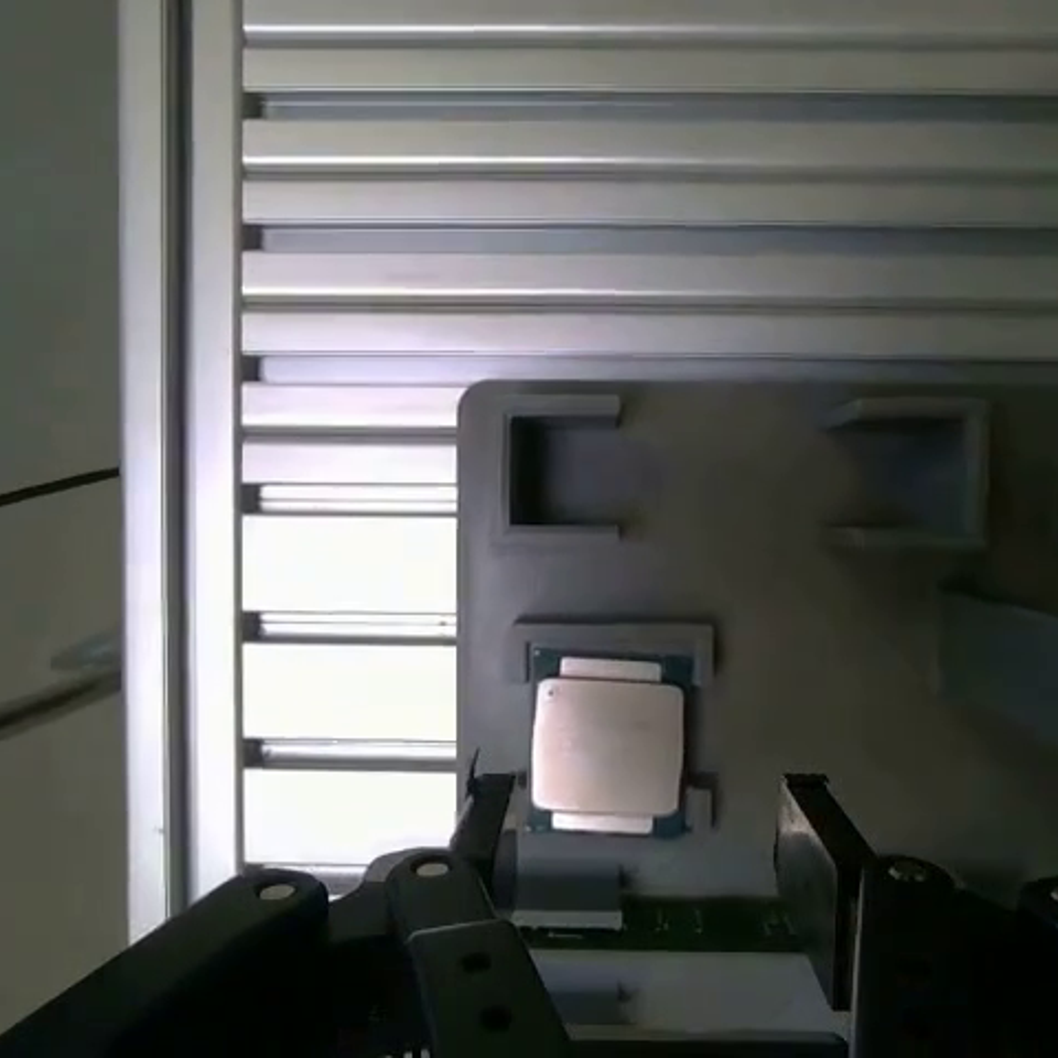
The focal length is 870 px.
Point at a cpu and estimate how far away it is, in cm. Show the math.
Location: (607, 748)
Opposite edges: (603, 832), (612, 661)
Apparent span = √((612 - 603)² + (832 - 661)²) = 171 px
Actual span ≈ 4.9 cm
Depth = focal length × actual span / apparent span = 870 × 4.9 / 171 = 24.9 cm
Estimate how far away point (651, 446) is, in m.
0.259
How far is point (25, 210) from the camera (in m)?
1.088
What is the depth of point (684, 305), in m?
0.265
